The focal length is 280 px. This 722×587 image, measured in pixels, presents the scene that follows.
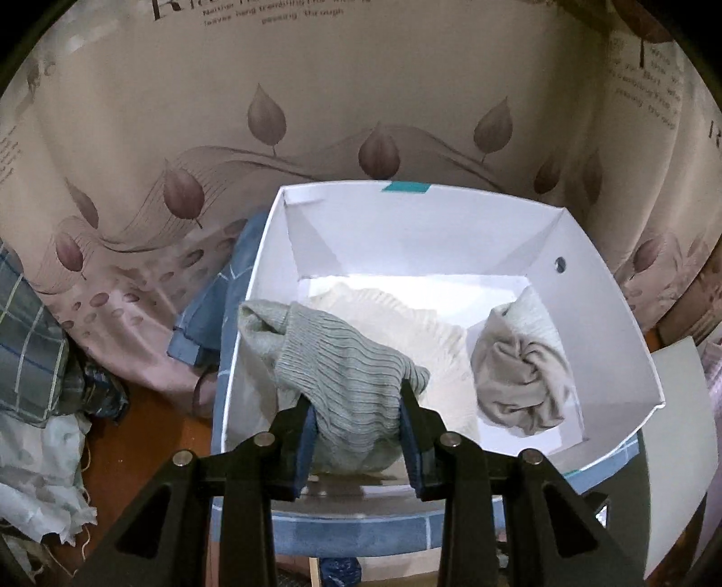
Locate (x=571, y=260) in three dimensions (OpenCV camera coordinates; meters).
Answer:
(0.226, -0.053, 0.223)

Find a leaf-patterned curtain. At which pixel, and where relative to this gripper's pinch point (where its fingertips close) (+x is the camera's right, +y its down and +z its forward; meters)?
(316, 112), offset (-0.049, -0.276, 0.144)

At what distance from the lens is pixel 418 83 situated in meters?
0.232

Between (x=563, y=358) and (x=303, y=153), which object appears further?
(x=303, y=153)

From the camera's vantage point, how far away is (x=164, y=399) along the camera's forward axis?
66.1 centimetres

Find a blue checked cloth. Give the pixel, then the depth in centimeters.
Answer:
[361, 537], 15.5 centimeters

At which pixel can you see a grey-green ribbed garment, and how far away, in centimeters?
(334,361), 11.3 centimeters

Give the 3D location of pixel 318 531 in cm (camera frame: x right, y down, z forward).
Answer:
(-2.8, 16.4, 15.7)

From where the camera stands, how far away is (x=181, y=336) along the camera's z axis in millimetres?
392

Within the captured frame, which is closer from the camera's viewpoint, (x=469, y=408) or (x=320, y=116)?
(x=469, y=408)

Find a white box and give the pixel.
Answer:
(600, 334)

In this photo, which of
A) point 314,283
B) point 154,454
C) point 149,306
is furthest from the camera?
point 154,454

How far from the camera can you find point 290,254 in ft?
0.833

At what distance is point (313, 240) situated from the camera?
0.841 feet

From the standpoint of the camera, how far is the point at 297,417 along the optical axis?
8.8 cm

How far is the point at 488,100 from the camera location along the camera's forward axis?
0.235 metres

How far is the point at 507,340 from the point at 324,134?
31.7 cm

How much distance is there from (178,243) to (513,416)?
47.4 cm

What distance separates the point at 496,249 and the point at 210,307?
41.1cm

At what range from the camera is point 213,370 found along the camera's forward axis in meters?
0.470

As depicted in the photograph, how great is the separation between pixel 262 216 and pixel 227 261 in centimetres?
11.2
